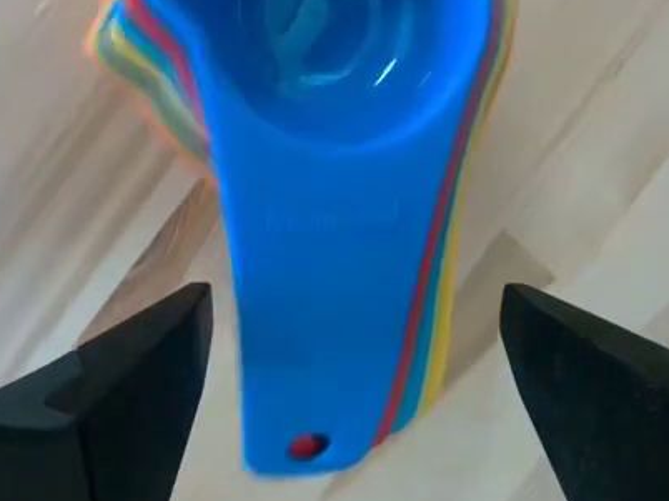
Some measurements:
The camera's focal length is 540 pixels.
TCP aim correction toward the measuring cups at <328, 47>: 7 mm to the left, then 50 mm up
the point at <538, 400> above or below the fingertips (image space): below
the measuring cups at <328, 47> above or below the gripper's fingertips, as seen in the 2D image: above
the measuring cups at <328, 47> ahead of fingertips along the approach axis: 10 mm
